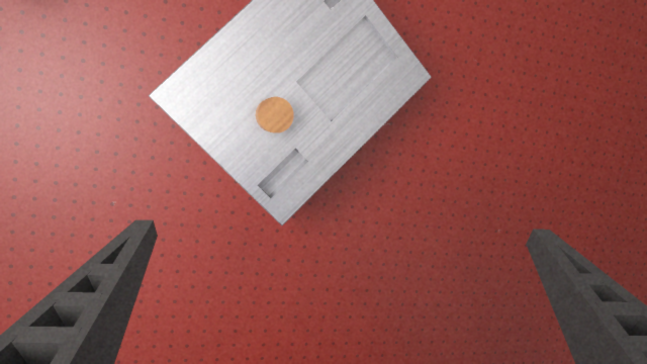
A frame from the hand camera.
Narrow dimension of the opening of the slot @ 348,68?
3 centimetres
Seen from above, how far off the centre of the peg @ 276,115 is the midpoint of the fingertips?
3 centimetres
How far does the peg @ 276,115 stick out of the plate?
1 centimetre
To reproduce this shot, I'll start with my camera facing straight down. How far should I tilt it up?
17°
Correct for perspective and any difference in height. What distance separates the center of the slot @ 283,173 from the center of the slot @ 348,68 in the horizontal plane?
6 centimetres
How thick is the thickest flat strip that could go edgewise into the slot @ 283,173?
1 centimetre
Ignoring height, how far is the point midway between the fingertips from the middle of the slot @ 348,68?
7 centimetres
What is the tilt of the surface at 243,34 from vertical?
90°
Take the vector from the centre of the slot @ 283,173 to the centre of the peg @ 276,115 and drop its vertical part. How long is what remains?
3 centimetres
